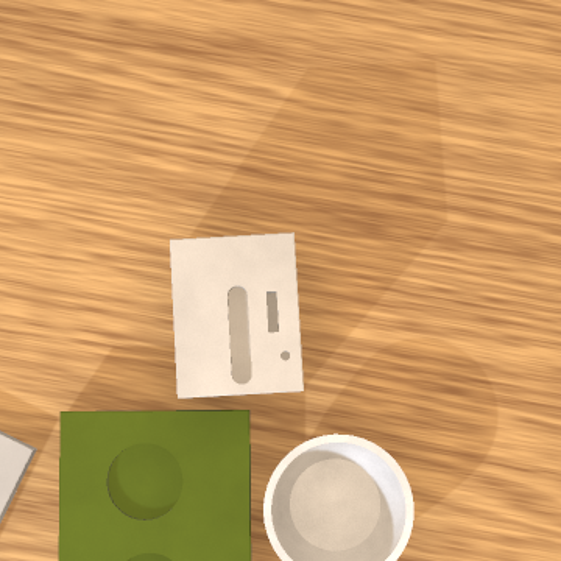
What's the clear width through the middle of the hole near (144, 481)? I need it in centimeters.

4.3 centimetres

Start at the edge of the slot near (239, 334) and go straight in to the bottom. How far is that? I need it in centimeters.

0.7 centimetres

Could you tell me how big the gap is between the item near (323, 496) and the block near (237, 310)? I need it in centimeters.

2.7 centimetres

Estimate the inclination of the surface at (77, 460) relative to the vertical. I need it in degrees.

90°

